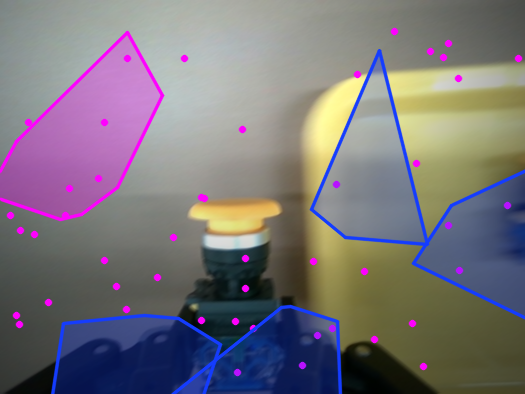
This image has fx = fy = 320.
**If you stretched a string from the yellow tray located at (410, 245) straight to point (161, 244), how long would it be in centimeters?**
18.6 centimetres.

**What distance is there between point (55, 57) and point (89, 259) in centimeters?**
14.7 centimetres.

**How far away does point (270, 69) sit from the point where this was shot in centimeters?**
21.6 centimetres.

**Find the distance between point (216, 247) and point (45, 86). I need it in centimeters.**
19.3 centimetres.

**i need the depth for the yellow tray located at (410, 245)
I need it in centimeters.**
23.5 centimetres.

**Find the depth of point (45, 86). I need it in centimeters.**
22.2 centimetres.

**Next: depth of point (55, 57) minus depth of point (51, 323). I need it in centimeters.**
-3.5 centimetres.

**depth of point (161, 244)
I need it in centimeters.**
23.9 centimetres.

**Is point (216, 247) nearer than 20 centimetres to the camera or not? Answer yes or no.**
Yes.

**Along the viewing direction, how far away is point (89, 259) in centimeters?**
24.3 centimetres.

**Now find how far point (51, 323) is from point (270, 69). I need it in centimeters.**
26.1 centimetres.

